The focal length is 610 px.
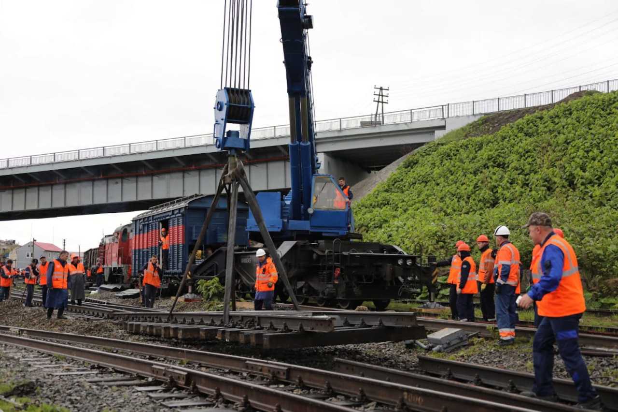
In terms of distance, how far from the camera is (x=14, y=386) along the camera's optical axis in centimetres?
627

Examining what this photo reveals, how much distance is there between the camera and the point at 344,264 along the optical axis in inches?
528

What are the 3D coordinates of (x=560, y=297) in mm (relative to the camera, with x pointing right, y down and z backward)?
(2105, 765, -5125)

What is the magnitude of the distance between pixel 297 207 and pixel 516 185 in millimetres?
14045

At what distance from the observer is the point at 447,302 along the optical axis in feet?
52.8

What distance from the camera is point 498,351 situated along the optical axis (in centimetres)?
839

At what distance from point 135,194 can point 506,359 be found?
35308 mm

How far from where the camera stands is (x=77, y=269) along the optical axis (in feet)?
57.6

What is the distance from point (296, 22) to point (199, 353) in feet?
24.0

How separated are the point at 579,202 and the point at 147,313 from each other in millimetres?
16139

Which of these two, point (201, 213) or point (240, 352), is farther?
point (201, 213)

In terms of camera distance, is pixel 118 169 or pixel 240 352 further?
pixel 118 169

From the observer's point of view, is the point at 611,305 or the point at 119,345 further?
the point at 611,305

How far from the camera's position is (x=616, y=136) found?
2511cm

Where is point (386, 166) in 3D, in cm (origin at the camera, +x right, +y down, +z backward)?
(533, -274, -4212)

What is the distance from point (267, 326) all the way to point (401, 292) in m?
6.31

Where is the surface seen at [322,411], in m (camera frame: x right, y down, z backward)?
(0.11, 1.65, -4.93)

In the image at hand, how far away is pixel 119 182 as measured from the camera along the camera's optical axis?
4106 cm

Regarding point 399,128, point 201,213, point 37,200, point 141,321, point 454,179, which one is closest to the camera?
point 141,321

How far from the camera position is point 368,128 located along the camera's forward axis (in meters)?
35.7

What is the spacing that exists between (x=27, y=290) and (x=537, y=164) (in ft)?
67.2

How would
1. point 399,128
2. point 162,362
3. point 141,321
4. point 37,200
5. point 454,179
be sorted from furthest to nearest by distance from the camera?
point 37,200
point 399,128
point 454,179
point 141,321
point 162,362

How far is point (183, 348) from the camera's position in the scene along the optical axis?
361 inches
